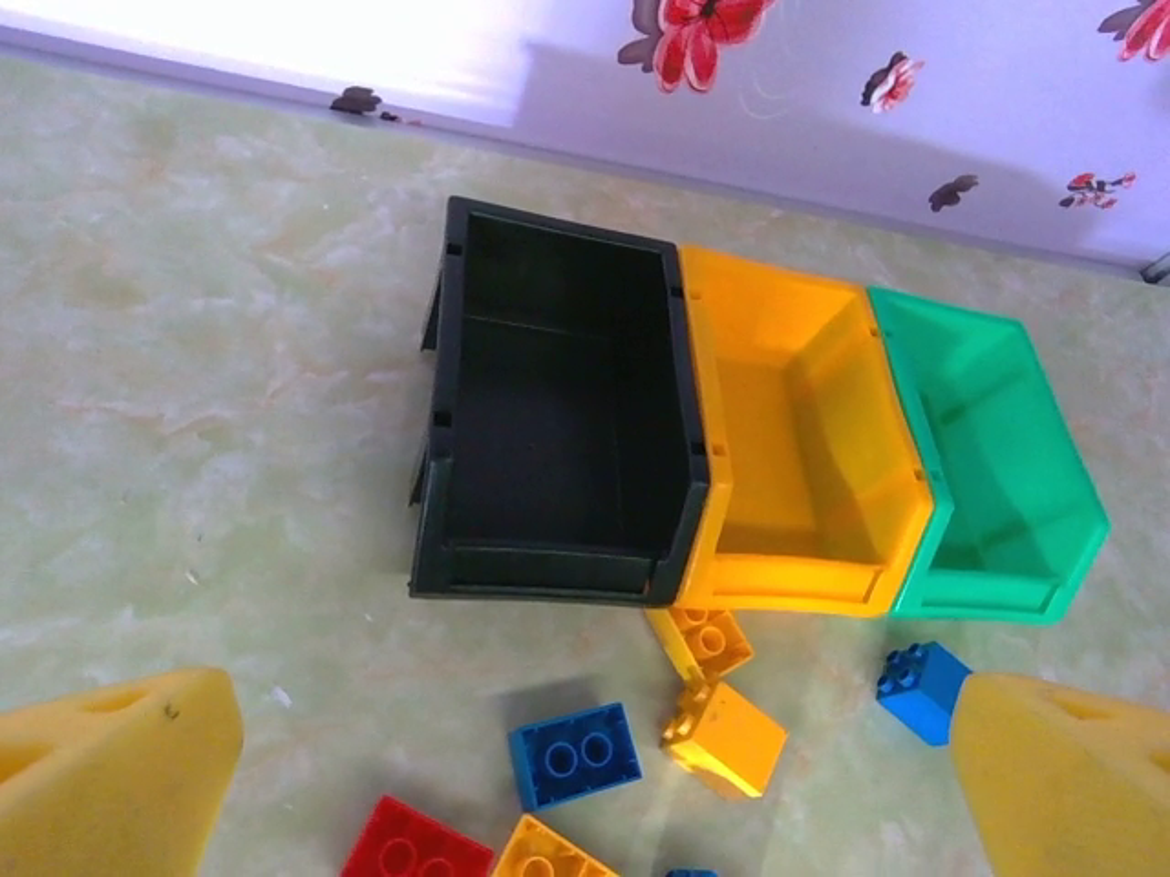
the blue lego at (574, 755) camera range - 11.6 inches.
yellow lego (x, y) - (702, 642)
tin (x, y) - No tin visible.
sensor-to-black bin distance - 12.3 inches.
